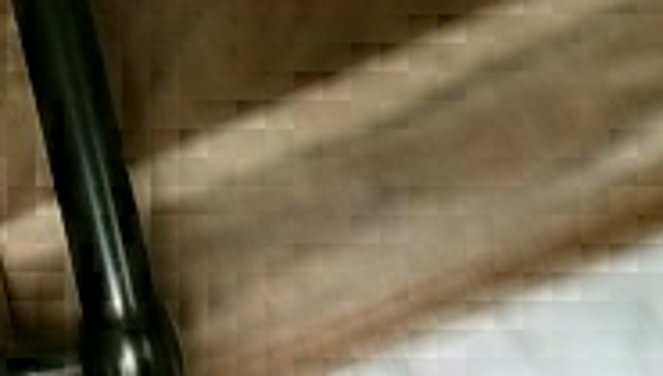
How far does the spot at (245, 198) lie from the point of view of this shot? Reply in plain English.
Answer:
The z-distance from the camera to the spot at (245, 198) is 14.8 inches.
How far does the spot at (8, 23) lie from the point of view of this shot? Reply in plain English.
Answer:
The z-distance from the camera to the spot at (8, 23) is 14.9 inches.
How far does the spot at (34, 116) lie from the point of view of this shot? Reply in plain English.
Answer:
The z-distance from the camera to the spot at (34, 116) is 14.9 inches.
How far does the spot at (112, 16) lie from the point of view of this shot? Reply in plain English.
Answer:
The z-distance from the camera to the spot at (112, 16) is 14.9 inches.
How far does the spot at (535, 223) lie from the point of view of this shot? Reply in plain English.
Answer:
The z-distance from the camera to the spot at (535, 223) is 14.7 inches.
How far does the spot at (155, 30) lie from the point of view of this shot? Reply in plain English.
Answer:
The z-distance from the camera to the spot at (155, 30) is 14.9 inches.
